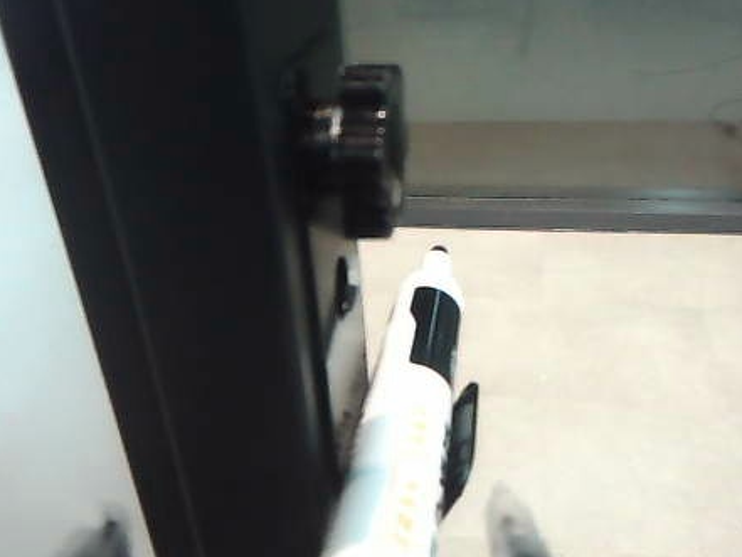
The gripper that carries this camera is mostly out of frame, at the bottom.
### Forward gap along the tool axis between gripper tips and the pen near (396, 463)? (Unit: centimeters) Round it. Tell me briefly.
The pen near (396, 463) is 1 cm ahead.

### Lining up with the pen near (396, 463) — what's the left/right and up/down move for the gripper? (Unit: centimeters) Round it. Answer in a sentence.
The move is 1 cm to the right and 0 cm up.

